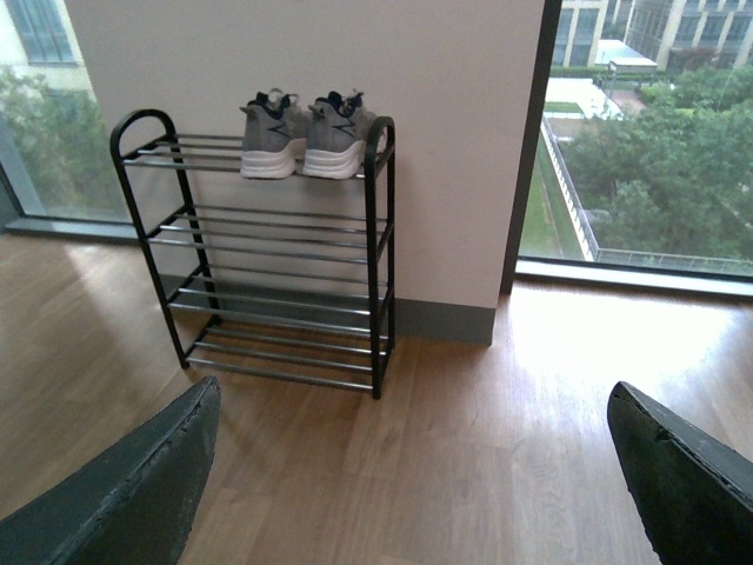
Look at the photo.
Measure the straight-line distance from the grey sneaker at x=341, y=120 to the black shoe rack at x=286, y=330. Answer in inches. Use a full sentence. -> The real-world distance between the grey sneaker at x=341, y=120 and the black shoe rack at x=286, y=330 is approximately 24 in.
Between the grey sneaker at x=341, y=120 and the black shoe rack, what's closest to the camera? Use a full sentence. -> Looking at the grey sneaker at x=341, y=120 and the black shoe rack, the camera sits closer to the grey sneaker.
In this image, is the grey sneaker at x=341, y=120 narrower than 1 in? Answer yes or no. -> No.
